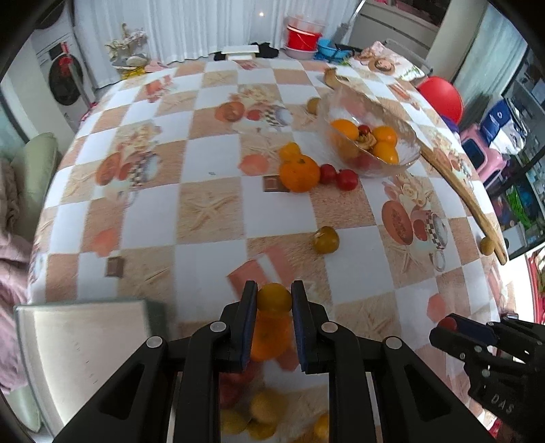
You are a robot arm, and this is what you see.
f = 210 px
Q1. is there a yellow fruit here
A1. Yes

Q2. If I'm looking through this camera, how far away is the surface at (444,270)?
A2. 18.0 cm

